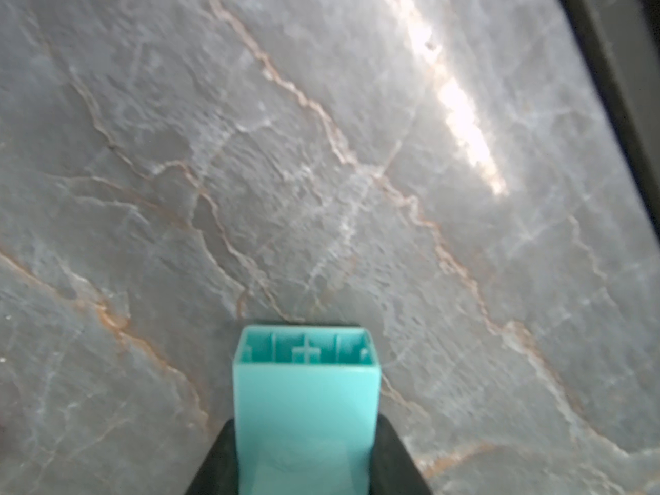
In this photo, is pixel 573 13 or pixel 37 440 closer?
pixel 573 13

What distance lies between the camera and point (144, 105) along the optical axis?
0.236 ft

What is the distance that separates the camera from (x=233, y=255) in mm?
84

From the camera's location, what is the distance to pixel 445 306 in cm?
9.1

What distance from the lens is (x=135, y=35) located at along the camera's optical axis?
0.068 m

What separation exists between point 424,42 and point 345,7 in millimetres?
18

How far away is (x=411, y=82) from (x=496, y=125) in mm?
21

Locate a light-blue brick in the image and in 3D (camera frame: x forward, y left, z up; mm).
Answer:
[303, 389], at (78, 6, -29)

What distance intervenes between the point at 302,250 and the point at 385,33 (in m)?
0.048

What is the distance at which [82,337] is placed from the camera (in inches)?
3.47

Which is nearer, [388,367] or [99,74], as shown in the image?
[99,74]

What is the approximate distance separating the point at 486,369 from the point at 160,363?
0.290ft

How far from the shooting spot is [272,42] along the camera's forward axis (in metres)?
0.070

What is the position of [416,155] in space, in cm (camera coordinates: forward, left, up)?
(7.9, -1.9, 1.9)

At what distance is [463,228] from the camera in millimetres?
85

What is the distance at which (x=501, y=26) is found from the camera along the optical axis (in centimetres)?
7.2

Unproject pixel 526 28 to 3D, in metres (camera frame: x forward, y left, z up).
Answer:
(0.072, -0.040, 0.042)
